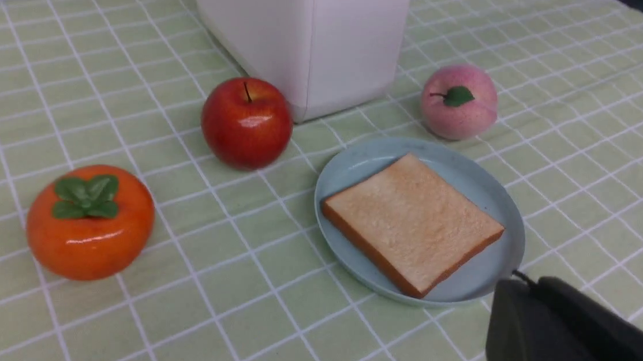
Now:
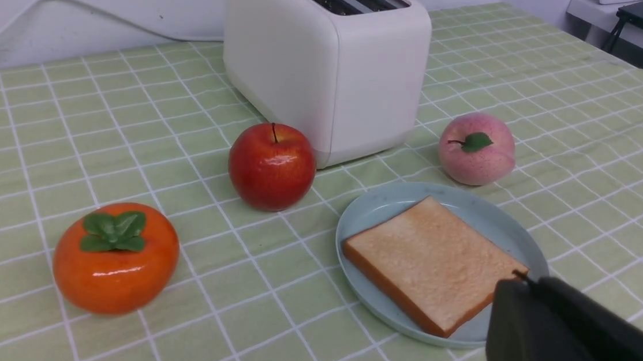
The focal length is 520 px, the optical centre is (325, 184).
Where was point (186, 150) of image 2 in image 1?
[159, 102]
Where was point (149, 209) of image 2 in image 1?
[121, 171]
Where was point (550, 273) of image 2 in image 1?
[525, 230]
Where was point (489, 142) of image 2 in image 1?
[470, 98]
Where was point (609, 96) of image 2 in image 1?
[596, 40]
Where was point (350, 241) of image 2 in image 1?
[329, 201]
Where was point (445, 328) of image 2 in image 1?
[421, 289]
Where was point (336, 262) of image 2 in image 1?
[314, 222]
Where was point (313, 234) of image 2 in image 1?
[291, 194]
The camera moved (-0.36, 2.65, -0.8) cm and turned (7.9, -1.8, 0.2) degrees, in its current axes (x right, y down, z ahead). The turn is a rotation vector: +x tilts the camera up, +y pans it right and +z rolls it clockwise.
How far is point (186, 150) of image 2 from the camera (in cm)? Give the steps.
Match in image 1: (159, 102)
Lens distortion: small
Corrected for the turn = (159, 102) rotated by (-7.9, 1.8, -0.2) degrees = (179, 175)
Parallax in y = 175 − 150 = 25 px
Pixels from centre = 175 − 184 = -9 px
Depth = (focal length × move down − pixels from centre × move ahead) ÷ parallax = (520 × 2.65 − (-9) × (-0.8)) ÷ 25 = (1378 − 7.2) ÷ 25 = 1370.8 ÷ 25 = 54.8 cm
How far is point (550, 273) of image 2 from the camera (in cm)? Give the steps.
Match in image 1: (525, 230)
Lens distortion: small
Corrected for the turn = (525, 230) rotated by (-7.9, 1.8, -0.2) degrees = (549, 304)
Parallax in y = 304 − 273 = 31 px
Pixels from centre = 304 − 184 = 120 px
Depth = (focal length × move down − pixels from centre × move ahead) ÷ parallax = (520 × 2.65 − 120 × (-0.8)) ÷ 31 = (1378 − (-96)) ÷ 31 = 1474 ÷ 31 = 47.5 cm
